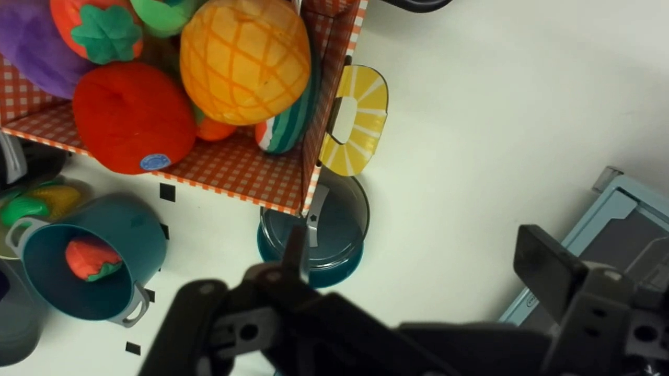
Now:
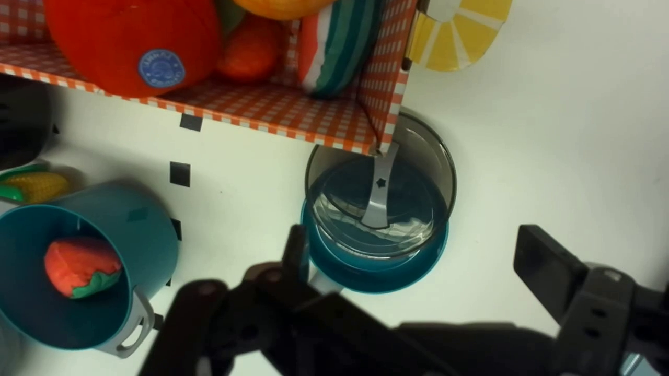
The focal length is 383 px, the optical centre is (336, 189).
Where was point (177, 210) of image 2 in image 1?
[165, 217]
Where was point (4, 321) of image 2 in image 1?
[32, 291]
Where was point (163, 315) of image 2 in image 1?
[155, 291]
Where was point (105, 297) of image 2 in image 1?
[111, 279]
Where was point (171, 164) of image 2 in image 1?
[160, 184]
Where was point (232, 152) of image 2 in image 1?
hidden
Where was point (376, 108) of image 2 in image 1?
[305, 177]
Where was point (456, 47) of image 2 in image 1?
[346, 162]
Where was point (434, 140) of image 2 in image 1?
[355, 185]
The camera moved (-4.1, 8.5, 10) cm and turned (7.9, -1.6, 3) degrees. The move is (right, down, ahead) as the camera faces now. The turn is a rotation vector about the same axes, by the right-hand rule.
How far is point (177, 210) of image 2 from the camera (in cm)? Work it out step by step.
In image 1: (165, 217)
Lens distortion: small
Corrected for the turn = (165, 217) rotated by (-7.9, 1.6, -3) degrees = (177, 279)
Parallax in y = 279 - 210 = 69 px
Pixels from centre = 279 - 189 = 90 px
Depth = (focal length * move down - pixels from centre * move ahead) / parallax = (383 * 8.5 - 90 * 10) / 69 = (3255.5 - 900) / 69 = 2355.5 / 69 = 34.1 cm
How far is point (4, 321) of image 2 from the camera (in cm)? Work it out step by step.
In image 1: (32, 291)
Lens distortion: small
Corrected for the turn = (32, 291) rotated by (-7.9, 1.6, -3) degrees = (42, 363)
Parallax in y = 363 - 321 = 42 px
Pixels from centre = 363 - 189 = 174 px
Depth = (focal length * move down - pixels from centre * move ahead) / parallax = (383 * 8.5 - 174 * 10) / 42 = (3255.5 - 1740) / 42 = 1515.5 / 42 = 36.1 cm
